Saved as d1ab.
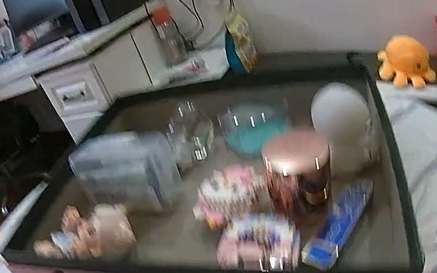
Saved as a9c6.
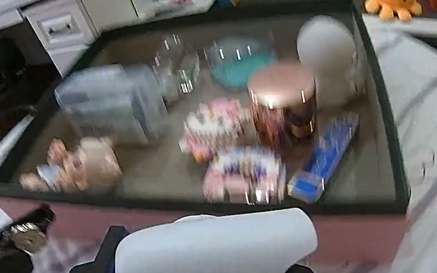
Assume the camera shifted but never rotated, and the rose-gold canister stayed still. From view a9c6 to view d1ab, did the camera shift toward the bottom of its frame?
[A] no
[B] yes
[A] no
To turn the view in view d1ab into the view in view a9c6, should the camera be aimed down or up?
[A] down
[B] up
[A] down
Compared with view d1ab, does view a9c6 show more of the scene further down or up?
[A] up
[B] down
[B] down
